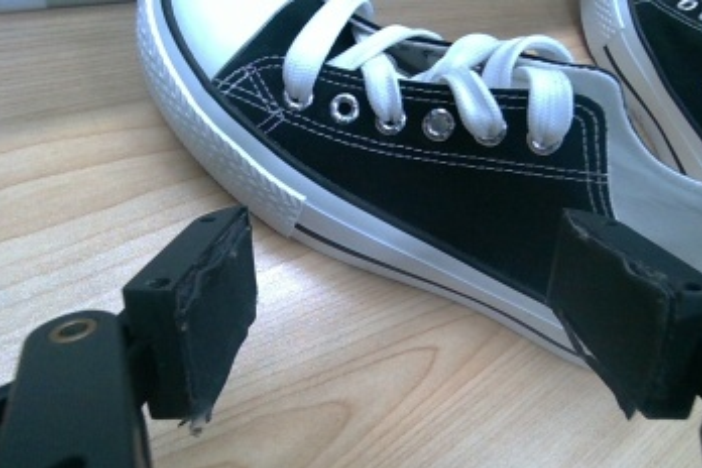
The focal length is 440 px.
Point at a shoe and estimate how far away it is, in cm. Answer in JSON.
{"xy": [410, 158], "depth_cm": 14.2}
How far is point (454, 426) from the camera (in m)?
0.154
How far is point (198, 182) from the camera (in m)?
0.166
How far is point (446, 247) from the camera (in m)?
0.153
